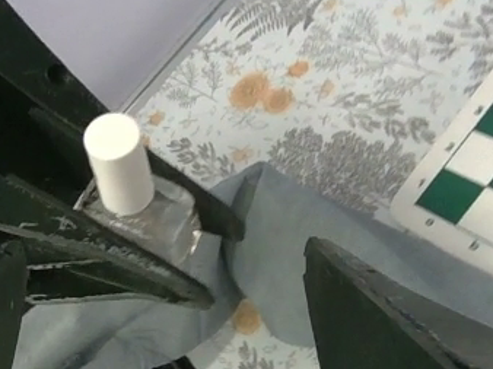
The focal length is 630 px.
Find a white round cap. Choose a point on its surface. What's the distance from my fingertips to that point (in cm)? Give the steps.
Where the fingertips would meet: pixel (163, 255), depth ≈ 14.9 cm
White round cap: pixel (115, 148), depth ≈ 17.1 cm
Forward = object depth - fingertip depth = 17.1 - 14.9 = 2.2 cm
Right of the fingertips ≈ -1.3 cm
Down from the fingertips ≈ -2.6 cm
Total distance = √(forward² + right² + down²) = √(2.2² + (-1.3)² + (-2.6)²) = 3.6 cm
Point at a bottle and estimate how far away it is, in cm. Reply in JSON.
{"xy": [140, 206], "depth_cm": 19.1}
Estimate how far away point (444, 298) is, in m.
0.397
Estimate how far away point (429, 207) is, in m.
0.484
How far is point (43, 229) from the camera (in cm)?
19.6
